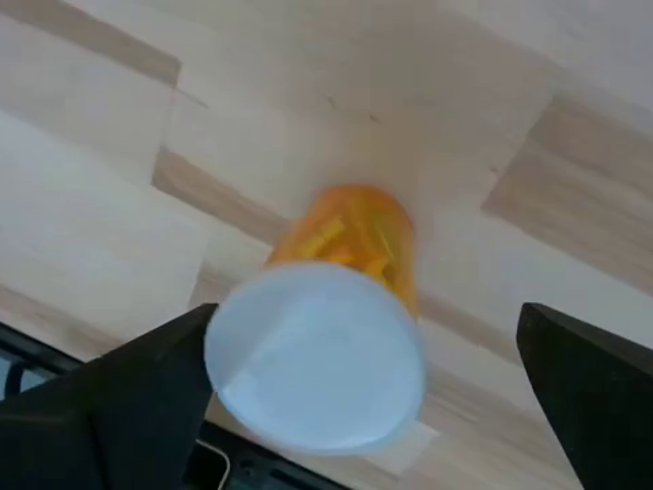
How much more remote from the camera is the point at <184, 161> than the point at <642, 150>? 3.0 centimetres
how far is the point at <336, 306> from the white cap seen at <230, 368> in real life 2.8 centimetres
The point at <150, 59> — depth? 13.4 centimetres
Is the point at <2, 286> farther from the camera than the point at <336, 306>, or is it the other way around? The point at <2, 286>
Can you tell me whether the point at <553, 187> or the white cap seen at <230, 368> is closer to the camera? The white cap seen at <230, 368>
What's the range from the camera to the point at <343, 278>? 8.1 centimetres
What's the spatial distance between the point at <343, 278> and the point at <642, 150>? 9.6 centimetres
